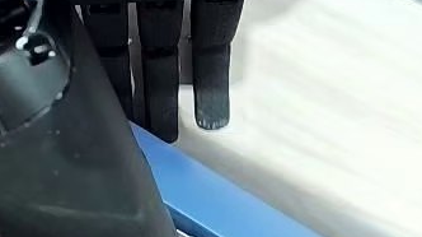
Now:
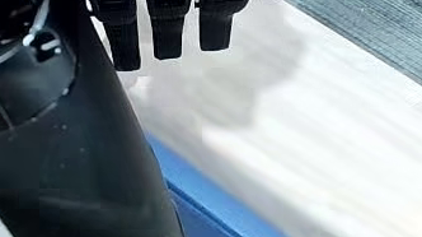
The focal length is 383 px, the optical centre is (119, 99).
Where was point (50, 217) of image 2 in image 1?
on the gripper
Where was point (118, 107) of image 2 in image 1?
on the gripper
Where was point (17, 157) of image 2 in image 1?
on the gripper
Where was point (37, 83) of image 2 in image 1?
moved
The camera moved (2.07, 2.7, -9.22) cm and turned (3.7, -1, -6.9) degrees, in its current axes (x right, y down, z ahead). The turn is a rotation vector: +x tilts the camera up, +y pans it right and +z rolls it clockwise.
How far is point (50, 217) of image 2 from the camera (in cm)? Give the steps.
Same point in image 1: it moves with the camera, so can't triangulate
Depth by eye ≈ 7.2 cm
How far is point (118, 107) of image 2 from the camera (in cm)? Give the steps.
Same point in image 1: it moves with the camera, so can't triangulate
Depth by eye ≈ 7.5 cm
